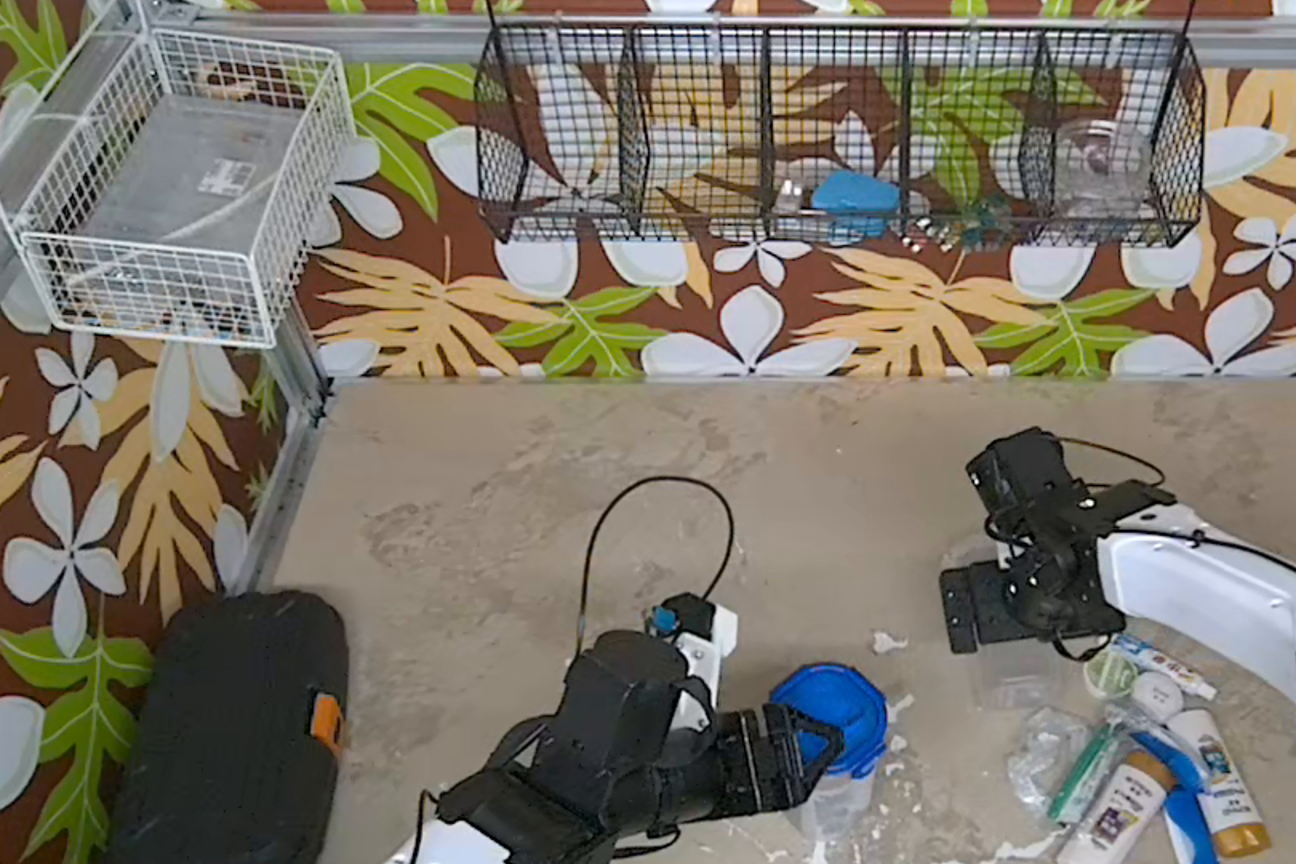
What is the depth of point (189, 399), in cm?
105.6
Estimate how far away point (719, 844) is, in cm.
92.1
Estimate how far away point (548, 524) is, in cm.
112.2
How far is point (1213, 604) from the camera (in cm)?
63.9
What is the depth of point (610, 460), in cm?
117.6
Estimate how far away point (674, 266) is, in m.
1.162
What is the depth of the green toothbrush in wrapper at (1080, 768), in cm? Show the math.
Opposite edges: (1048, 819), (1113, 716)
Physical size ≈ 9.9 cm
Size in pixels = √((1113 - 1048)² + (819 - 716)²) = 122 px
Focal length ≈ 1170 px
Distance from the camera = focal length × physical size / size in pixels = 1170 × 9.9 / 122 = 94.9 cm
